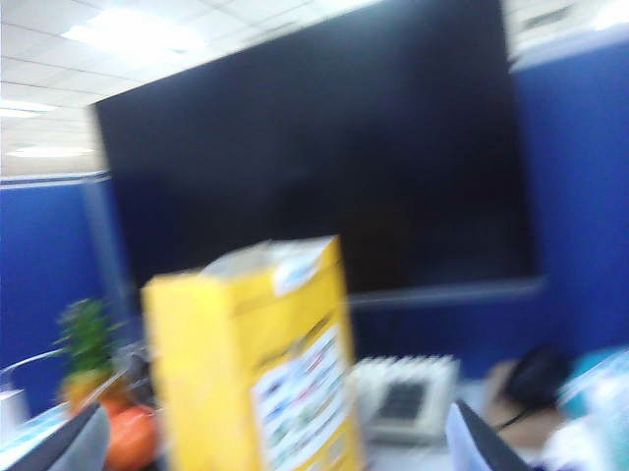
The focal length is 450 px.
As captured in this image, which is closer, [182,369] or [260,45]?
[182,369]

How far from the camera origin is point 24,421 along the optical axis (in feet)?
2.474

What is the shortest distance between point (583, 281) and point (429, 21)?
1.301 feet

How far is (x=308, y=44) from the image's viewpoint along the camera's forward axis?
57.0 cm

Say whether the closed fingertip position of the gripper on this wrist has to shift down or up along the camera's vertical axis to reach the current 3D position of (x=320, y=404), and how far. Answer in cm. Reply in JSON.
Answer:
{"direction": "down", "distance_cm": 11.5}

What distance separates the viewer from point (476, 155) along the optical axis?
52.4 cm

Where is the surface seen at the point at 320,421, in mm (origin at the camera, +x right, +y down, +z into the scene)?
(1, 167, 398)

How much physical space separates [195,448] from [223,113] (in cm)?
43.3

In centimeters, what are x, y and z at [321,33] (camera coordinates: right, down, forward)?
(0.2, -25.1, 56.2)

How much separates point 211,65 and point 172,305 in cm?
39.3

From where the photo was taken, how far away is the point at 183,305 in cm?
35.6

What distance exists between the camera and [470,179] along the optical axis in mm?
530

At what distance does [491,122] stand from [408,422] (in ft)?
1.209

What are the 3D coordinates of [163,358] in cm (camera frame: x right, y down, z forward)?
(-13.2, 10.5, 37.9)

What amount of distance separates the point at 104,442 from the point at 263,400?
275 mm

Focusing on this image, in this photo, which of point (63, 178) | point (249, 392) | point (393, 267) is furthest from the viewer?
point (63, 178)

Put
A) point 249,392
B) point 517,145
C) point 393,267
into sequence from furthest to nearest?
point 393,267, point 517,145, point 249,392

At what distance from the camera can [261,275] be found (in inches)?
13.65

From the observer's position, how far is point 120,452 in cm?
53.9

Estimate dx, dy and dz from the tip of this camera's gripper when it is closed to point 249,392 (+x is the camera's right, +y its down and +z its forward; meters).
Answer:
(-0.045, 0.083, 0.244)

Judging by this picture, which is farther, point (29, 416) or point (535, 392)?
point (29, 416)

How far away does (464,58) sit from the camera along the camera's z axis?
512mm

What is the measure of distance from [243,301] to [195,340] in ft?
0.181

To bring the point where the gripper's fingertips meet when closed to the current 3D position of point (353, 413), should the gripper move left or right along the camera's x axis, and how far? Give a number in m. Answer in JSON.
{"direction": "right", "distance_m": 0.042}

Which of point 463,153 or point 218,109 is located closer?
point 463,153

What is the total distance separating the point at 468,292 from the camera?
0.550m

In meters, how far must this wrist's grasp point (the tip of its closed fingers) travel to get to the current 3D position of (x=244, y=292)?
0.246
